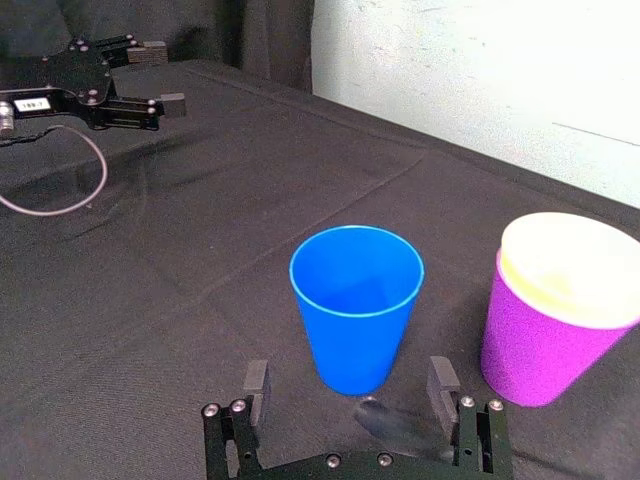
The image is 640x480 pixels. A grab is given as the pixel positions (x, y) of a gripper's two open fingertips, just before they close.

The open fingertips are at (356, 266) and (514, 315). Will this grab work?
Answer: No

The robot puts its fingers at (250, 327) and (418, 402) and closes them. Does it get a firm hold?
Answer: No

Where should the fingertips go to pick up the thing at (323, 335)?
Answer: [[274, 303], [438, 310]]

